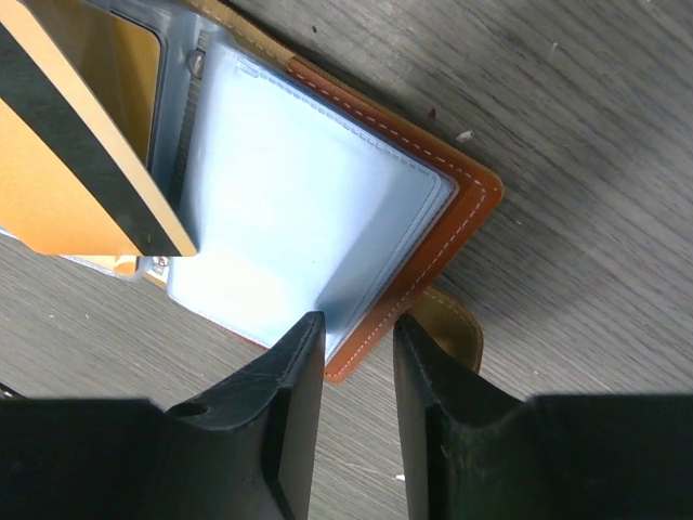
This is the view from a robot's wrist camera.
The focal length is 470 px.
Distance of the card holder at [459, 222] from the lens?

Somewhere near 11cm.

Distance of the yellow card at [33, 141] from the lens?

Somewhere near 11cm.

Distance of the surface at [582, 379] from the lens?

Somewhere near 14cm.

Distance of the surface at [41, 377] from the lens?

Somewhere near 26cm.

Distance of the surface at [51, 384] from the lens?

Somewhere near 27cm.

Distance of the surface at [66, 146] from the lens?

Somewhere near 11cm.

